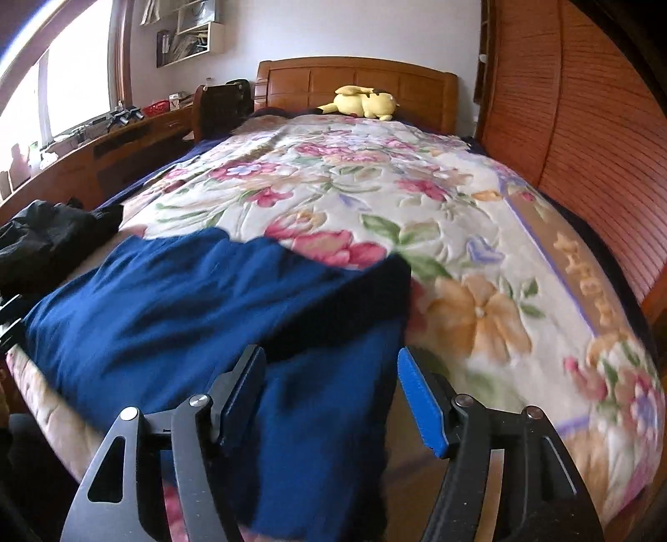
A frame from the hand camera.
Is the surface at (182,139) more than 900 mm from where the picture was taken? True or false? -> true
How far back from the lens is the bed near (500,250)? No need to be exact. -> 390 mm
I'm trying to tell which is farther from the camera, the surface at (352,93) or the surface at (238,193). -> the surface at (352,93)
